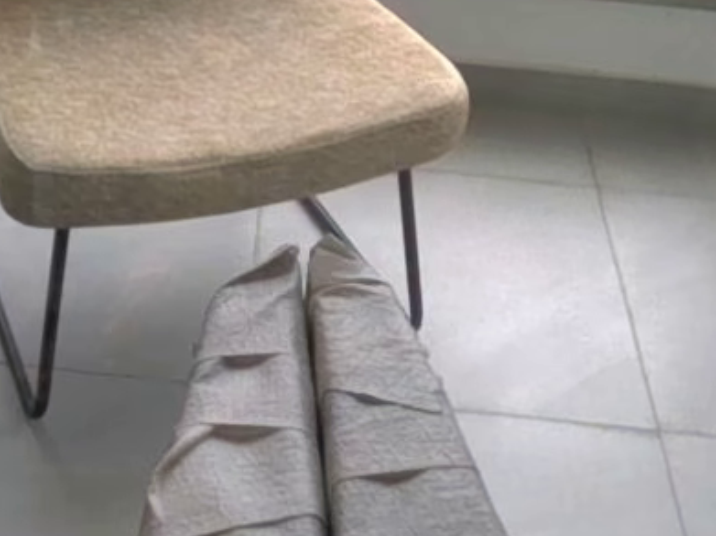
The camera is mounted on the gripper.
How far into the scene is pixel (575, 352), counting from the camera? Measure in m.
Answer: 1.76 m
What distance separates pixel (127, 233) from the camera? Measure in m.
Answer: 1.83 m
How much further away from here is pixel (499, 302) than pixel (442, 68)? Measure in m.
Answer: 0.28 m
Pixel (713, 247) is how far from the camera? Measure in m.
Answer: 1.99 m
Tell me the distance from the viewpoint to pixel (81, 381). Measure in m.
Answer: 1.58 m
